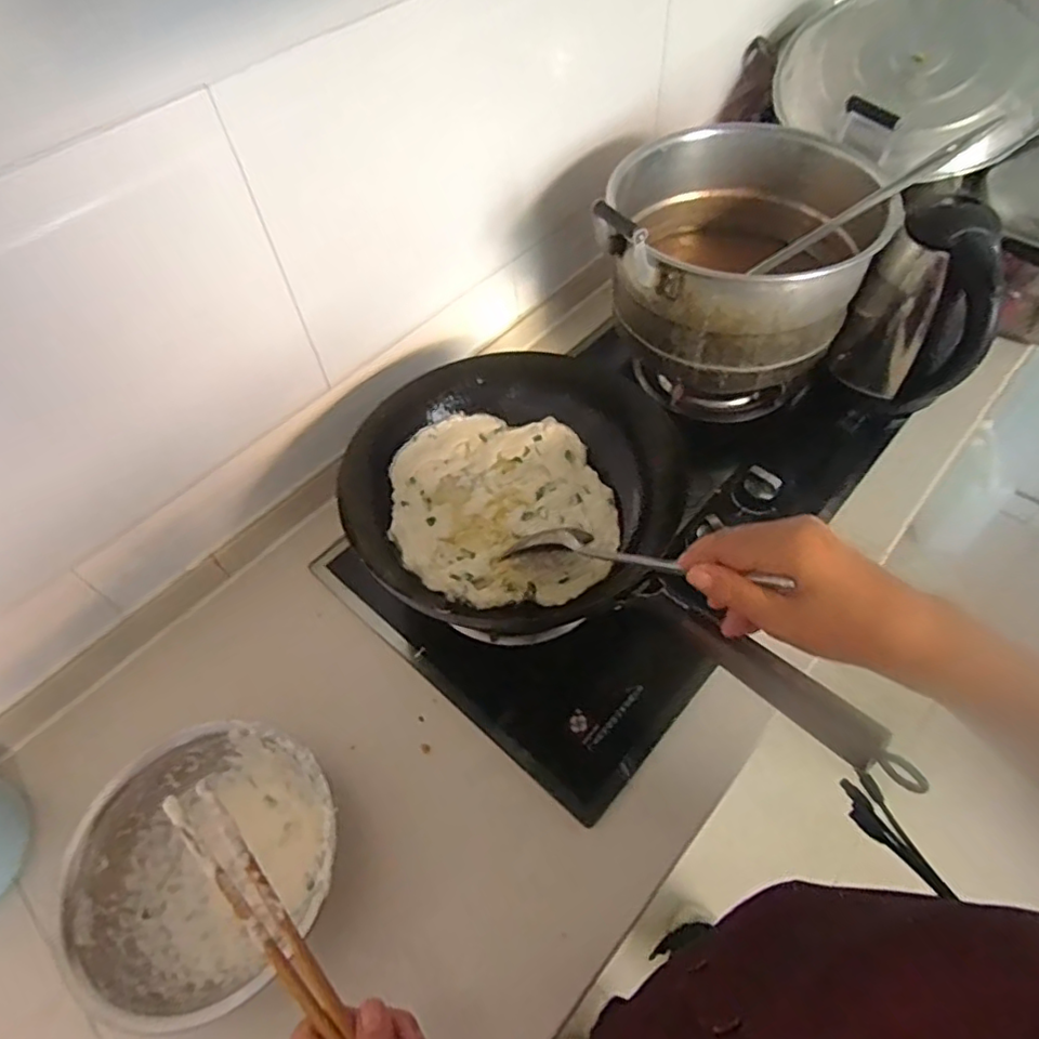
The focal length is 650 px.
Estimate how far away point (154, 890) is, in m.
0.497
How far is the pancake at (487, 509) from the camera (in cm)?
66.2
